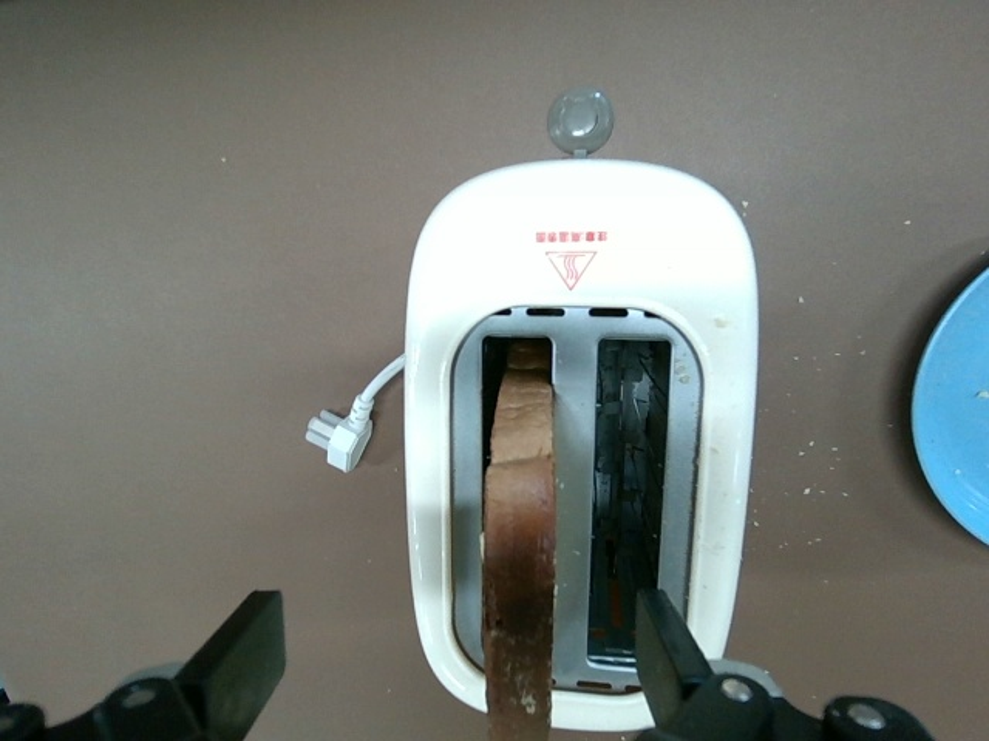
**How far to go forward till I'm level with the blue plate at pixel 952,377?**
roughly 0.173 meters

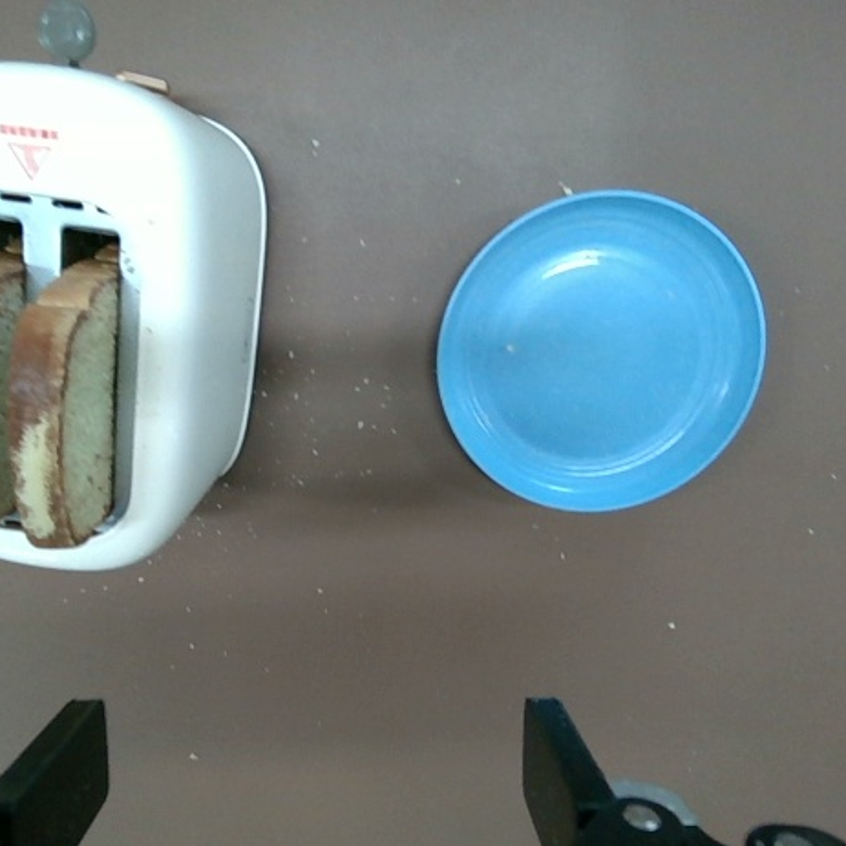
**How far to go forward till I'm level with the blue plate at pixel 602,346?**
roughly 0.295 meters

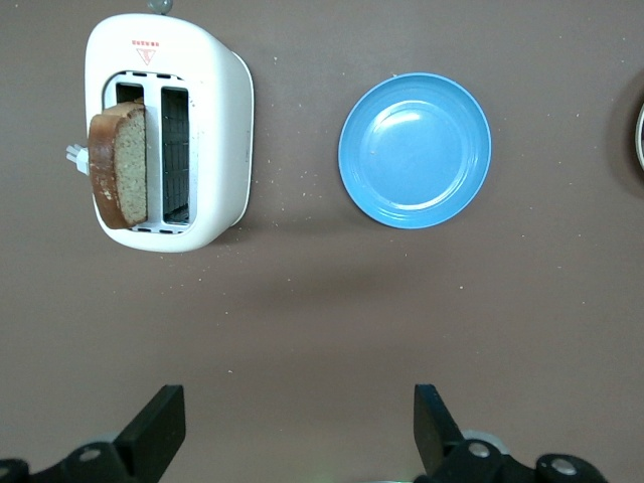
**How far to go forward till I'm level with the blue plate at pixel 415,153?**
roughly 0.373 meters

